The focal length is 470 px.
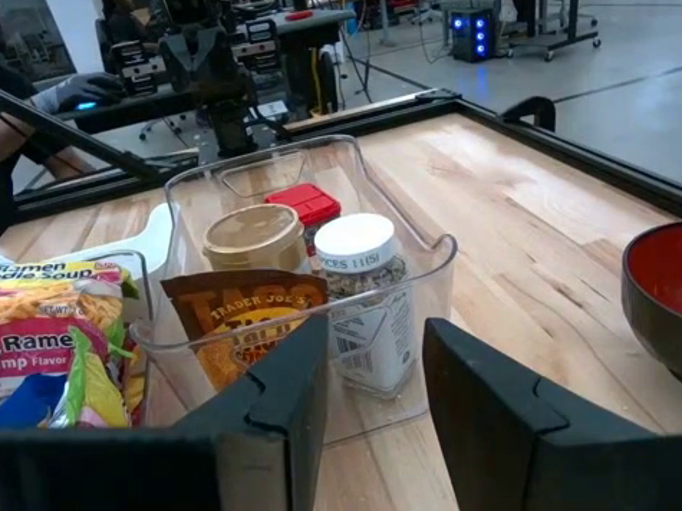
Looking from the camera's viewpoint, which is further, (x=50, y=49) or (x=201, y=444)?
(x=50, y=49)

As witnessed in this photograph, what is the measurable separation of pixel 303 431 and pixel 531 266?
1.197 ft

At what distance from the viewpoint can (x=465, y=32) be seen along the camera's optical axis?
490.2cm

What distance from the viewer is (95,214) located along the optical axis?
0.67 meters

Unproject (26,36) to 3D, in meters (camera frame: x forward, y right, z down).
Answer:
(4.401, -3.014, -2.099)

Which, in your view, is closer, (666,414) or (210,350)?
(210,350)

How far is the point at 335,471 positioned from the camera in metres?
0.26

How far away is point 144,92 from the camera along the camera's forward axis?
54.8cm

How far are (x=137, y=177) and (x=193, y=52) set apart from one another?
0.29 metres

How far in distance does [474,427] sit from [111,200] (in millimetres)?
746

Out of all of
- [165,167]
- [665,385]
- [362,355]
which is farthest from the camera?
[165,167]

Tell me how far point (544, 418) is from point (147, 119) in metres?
1.26

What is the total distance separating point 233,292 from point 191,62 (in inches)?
13.43

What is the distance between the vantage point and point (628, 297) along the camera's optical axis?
0.855 ft

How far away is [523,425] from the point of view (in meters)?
0.06

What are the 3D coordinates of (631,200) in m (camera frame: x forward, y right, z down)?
(0.457, 0.283, -0.054)

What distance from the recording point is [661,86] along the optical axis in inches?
131.64

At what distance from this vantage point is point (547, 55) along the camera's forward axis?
4424 millimetres

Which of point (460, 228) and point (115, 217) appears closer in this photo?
point (460, 228)

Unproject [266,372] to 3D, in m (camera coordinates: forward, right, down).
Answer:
(0.075, -0.012, 0.019)

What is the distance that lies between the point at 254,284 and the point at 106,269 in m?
0.11

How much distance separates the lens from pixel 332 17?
119.1cm

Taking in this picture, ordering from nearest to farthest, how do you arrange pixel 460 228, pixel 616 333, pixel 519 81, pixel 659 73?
1. pixel 616 333
2. pixel 460 228
3. pixel 659 73
4. pixel 519 81
